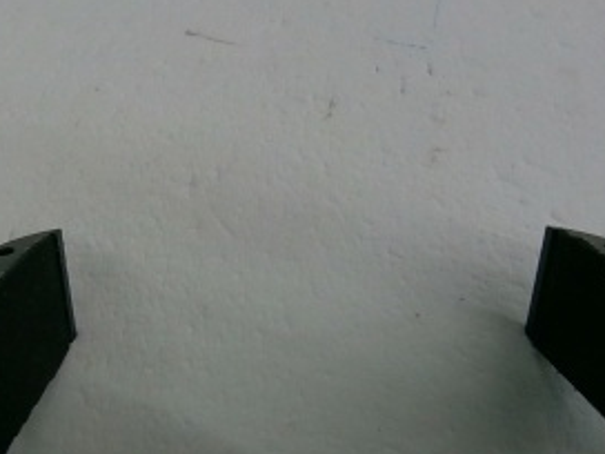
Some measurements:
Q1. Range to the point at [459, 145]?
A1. 122 mm

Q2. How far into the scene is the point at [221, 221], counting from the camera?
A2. 106 mm

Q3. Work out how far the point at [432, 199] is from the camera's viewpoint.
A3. 114 mm

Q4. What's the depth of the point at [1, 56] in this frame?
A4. 120 mm

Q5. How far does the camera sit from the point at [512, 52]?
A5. 138 mm

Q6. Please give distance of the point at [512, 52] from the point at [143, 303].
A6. 118 mm

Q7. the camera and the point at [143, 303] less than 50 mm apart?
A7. no

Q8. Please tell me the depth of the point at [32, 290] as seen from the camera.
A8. 68 mm

